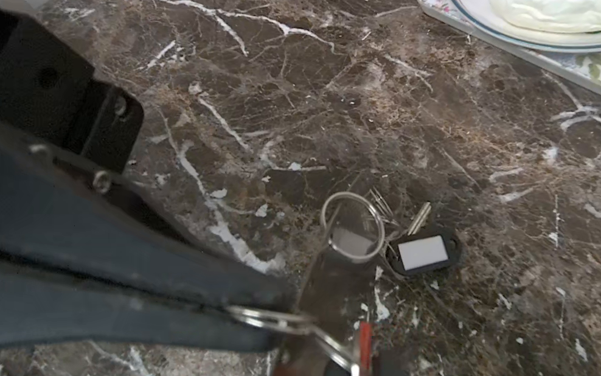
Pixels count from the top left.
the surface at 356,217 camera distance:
10.9 inches.
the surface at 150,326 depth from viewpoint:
3.4 inches.
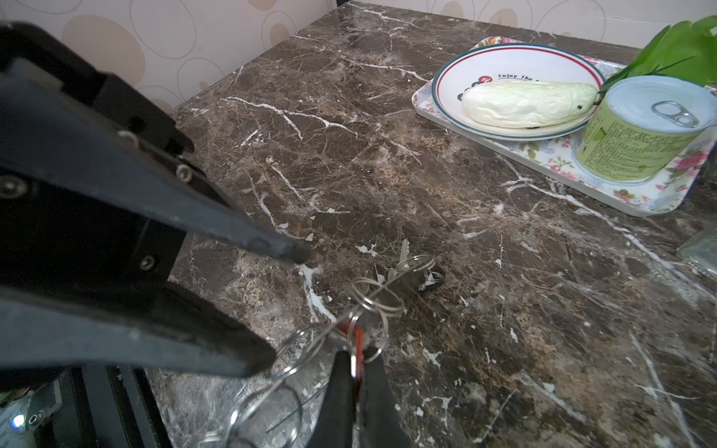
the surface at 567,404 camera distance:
6.9 inches.
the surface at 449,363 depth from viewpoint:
7.8 inches.
